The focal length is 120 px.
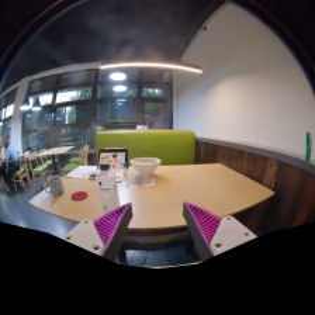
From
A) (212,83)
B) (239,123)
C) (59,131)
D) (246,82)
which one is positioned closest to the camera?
(246,82)

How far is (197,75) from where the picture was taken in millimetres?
1647

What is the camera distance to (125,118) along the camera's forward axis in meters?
3.17

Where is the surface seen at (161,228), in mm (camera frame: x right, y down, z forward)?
(8, 221, 333)

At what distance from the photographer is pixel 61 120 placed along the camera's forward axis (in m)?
2.61

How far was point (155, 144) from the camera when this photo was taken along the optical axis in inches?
60.01

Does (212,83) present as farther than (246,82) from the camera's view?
Yes

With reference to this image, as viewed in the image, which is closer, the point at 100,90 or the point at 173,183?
the point at 173,183

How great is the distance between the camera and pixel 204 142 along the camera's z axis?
137.5cm

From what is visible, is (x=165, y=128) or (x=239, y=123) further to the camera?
(x=165, y=128)

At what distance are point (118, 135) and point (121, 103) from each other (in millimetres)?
2055

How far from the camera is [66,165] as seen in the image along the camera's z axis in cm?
194.4

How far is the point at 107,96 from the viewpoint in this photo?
9.461 feet

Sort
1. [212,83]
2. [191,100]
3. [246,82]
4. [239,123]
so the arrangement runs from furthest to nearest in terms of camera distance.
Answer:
[191,100]
[212,83]
[239,123]
[246,82]

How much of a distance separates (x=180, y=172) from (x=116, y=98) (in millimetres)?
2994

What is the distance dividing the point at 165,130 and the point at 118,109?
2.12 m

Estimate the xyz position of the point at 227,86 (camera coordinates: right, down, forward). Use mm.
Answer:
(771, -788, 1040)

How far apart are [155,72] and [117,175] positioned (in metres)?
3.43

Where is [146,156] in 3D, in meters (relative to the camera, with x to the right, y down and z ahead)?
(-0.142, 0.000, 1.533)

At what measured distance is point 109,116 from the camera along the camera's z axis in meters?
3.03

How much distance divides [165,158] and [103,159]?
0.84 m

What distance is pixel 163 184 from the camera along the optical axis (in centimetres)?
65.8

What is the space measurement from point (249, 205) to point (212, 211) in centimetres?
18.9
